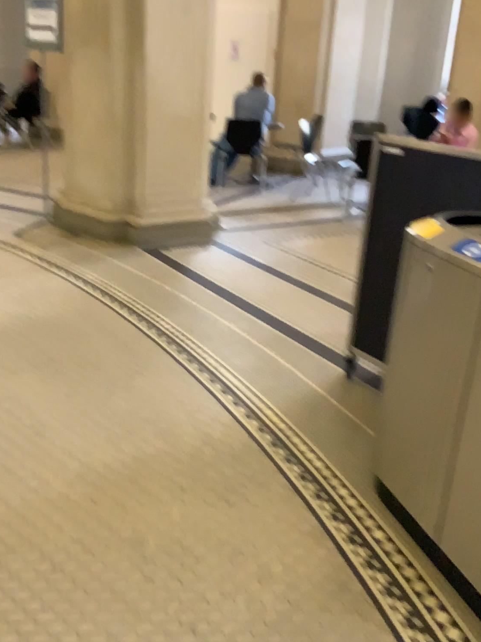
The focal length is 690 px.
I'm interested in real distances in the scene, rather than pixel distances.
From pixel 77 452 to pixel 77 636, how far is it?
92 cm

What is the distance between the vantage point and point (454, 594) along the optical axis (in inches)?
82.6

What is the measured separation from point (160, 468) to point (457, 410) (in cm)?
117

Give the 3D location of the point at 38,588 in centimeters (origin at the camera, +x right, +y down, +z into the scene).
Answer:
(-59, 78, 203)

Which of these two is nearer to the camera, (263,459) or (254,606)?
(254,606)

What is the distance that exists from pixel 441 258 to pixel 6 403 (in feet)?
6.45

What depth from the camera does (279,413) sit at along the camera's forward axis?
313cm

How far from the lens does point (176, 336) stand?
387cm

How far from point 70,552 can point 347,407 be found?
151 cm

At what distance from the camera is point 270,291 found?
4.66 m

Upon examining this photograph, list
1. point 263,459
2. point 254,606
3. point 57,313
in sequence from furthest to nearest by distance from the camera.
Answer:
point 57,313 > point 263,459 > point 254,606

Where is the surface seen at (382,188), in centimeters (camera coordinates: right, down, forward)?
(63, -59, 307)

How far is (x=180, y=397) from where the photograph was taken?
3.21 metres

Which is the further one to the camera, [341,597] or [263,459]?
[263,459]

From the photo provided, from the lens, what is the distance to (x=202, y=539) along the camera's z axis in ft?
7.47

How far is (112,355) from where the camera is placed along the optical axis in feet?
11.7

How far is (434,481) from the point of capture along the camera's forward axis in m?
2.17

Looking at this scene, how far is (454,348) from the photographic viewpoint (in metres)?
2.01

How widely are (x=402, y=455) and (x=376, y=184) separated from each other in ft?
4.26

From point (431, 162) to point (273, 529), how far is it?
1593 mm

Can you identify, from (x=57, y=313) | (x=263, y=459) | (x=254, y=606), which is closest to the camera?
(x=254, y=606)

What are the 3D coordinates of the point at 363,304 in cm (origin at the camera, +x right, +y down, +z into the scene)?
(59, -8, 332)
